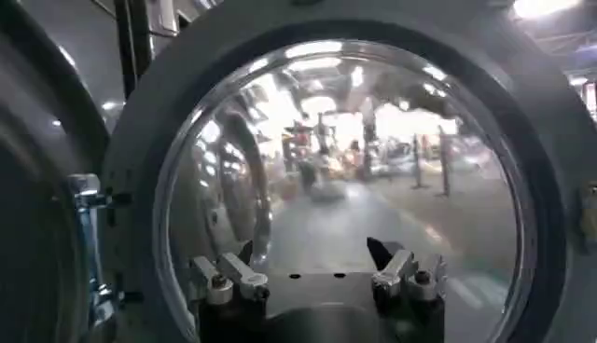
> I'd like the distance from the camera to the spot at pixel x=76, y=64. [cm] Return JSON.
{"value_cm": 34.9}
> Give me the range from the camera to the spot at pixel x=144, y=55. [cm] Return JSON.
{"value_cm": 55.4}
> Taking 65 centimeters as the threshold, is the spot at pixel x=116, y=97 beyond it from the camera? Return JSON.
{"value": false}
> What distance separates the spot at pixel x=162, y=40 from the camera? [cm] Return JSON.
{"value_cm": 57.2}
